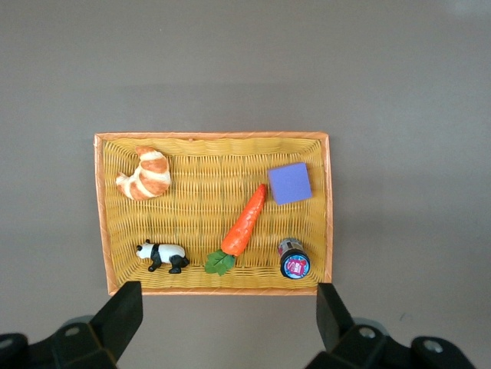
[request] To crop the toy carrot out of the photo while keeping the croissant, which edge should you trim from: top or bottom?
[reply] bottom
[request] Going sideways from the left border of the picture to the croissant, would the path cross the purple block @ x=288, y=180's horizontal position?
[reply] no
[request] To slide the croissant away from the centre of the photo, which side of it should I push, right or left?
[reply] right
